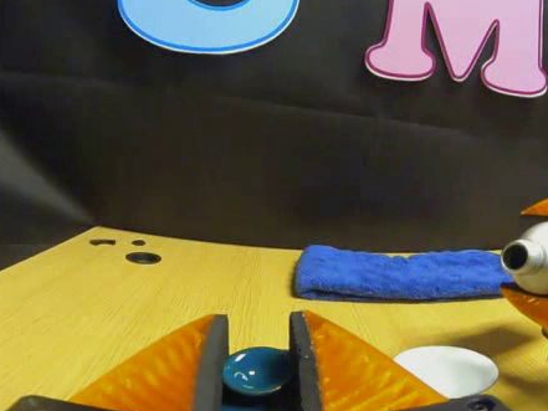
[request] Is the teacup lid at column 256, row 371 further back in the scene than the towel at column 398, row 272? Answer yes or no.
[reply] no
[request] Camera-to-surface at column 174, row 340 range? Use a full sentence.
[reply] From the viewpoint of this photo, the surface at column 174, row 340 is 0.128 m away.
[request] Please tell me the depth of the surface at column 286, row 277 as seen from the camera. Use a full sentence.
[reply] Looking through the camera, the surface at column 286, row 277 is about 0.557 m away.
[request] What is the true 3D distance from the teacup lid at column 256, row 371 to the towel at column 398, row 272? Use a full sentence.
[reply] The real-world distance between the teacup lid at column 256, row 371 and the towel at column 398, row 272 is approximately 0.464 m.
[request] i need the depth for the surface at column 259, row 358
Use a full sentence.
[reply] In camera coordinates, the surface at column 259, row 358 has a depth of 0.126 m.
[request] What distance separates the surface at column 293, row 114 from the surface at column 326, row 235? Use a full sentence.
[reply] A string stretched from the surface at column 293, row 114 to the surface at column 326, row 235 would measure 0.238 m.
